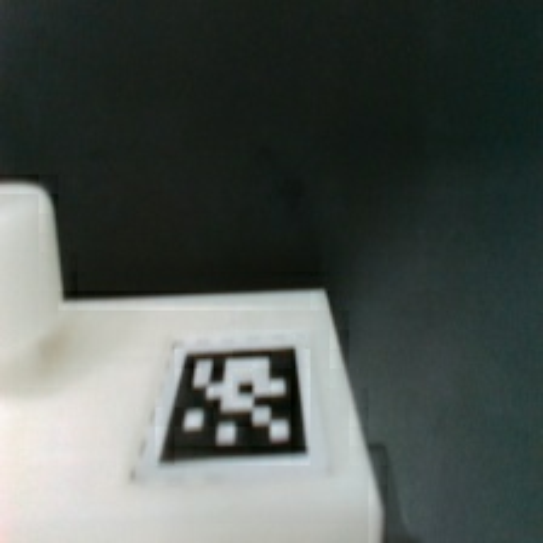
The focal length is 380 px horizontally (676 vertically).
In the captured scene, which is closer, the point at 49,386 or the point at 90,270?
the point at 49,386

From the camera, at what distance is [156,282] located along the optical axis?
9.1cm

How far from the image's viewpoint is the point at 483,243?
0.323ft

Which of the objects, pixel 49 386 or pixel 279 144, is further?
pixel 279 144

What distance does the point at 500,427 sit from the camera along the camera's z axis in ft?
0.358

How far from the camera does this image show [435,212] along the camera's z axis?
95 millimetres

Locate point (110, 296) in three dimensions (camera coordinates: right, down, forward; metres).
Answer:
(-0.039, 0.004, 0.091)

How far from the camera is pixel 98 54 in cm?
8.1

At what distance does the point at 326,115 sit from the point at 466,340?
0.171 feet

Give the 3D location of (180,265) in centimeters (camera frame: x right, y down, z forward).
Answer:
(-2.3, 0.0, 9.1)

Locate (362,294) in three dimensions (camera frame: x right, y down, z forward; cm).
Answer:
(2.2, 0.4, 9.7)

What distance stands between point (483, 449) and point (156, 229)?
0.314 feet

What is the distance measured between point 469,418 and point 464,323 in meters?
0.017

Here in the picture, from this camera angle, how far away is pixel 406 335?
0.330ft

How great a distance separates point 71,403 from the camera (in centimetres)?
6.3

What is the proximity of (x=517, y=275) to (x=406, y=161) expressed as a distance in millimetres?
37

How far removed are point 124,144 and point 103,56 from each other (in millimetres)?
11

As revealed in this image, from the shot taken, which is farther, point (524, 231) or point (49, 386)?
point (524, 231)

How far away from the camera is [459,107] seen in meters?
0.091

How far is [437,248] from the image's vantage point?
97 mm
